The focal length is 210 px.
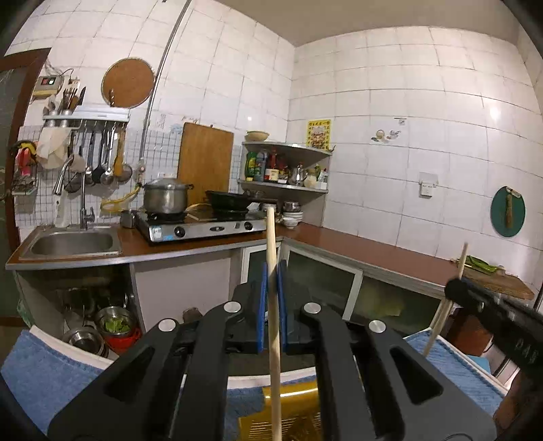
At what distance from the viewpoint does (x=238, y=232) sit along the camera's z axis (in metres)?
1.14

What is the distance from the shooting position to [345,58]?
1473 millimetres

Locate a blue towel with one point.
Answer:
[44,379]

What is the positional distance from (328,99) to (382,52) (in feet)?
2.42

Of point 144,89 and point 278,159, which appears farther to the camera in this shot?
point 278,159

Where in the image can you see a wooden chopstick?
(273, 305)

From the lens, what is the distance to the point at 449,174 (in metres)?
1.03

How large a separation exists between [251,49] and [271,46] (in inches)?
12.18

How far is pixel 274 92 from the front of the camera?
179.5 cm

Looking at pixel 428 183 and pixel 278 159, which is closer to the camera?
pixel 428 183

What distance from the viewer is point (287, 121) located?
1993mm

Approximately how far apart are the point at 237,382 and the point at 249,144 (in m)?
1.61

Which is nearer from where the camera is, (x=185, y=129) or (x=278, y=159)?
(x=185, y=129)

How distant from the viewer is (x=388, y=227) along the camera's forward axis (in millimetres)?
1374

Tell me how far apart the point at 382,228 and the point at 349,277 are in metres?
0.62

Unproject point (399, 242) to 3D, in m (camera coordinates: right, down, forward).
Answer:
(0.939, 0.192, 1.315)

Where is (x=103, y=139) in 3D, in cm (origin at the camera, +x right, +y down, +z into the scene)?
(-95.4, -43.7, 84.8)

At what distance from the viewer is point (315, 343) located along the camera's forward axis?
0.207 ft

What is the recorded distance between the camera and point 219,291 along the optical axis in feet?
3.70
